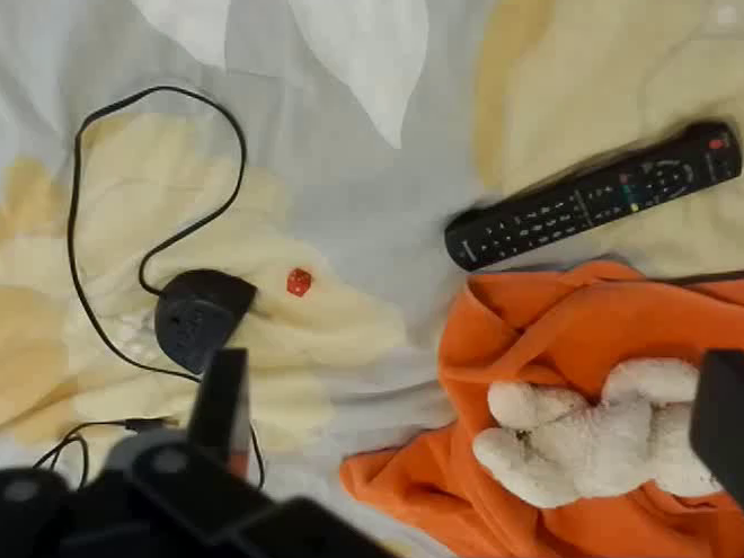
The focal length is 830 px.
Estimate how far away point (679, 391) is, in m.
0.622
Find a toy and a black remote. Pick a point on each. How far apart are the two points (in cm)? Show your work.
Toy: pixel (566, 451), depth: about 65.1 cm
Black remote: pixel (687, 164), depth: about 58.0 cm
Gap in the image plane: about 22.5 cm
Depth gap = 65.1 - 58.0 = 7.1 cm
Distance = sqrt(gap in the image plane^2 + depth gap^2) = sqrt(22.5^2 + 7.1^2) = 23.6 cm
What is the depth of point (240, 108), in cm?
61.6
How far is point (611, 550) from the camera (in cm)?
70.5
